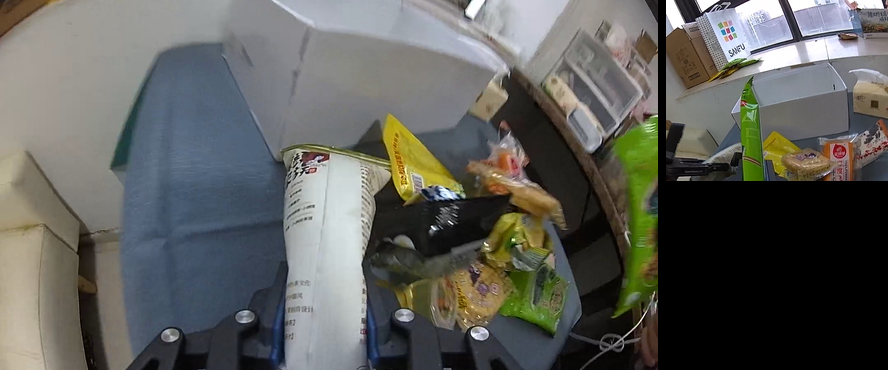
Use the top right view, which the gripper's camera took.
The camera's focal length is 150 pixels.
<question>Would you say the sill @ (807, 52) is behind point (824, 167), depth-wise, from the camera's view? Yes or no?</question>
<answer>yes</answer>
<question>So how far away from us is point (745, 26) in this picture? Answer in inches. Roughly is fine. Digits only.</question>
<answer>43</answer>
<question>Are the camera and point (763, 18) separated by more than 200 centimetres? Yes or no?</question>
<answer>no</answer>
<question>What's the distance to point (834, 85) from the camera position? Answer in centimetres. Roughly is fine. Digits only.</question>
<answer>48</answer>
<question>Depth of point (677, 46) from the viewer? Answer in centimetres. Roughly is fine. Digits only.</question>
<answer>77</answer>
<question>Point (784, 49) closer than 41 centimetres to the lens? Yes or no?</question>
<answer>no</answer>
